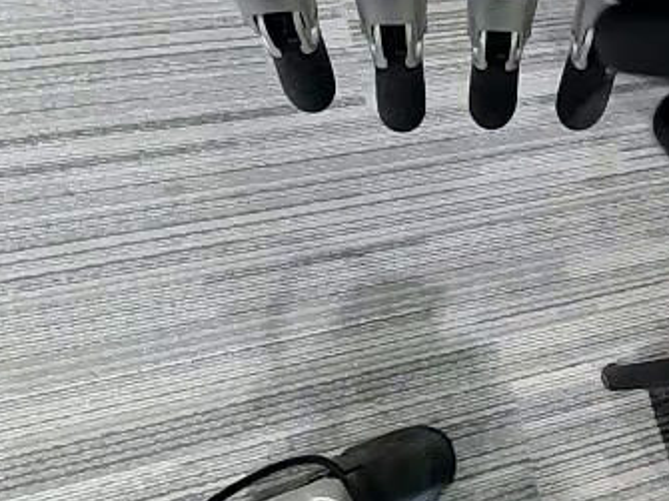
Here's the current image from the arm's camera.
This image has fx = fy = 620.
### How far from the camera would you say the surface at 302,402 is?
60.7 cm

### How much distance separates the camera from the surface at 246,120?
68.0 cm

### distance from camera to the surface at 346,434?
60.0 cm

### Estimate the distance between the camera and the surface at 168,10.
71.3 cm

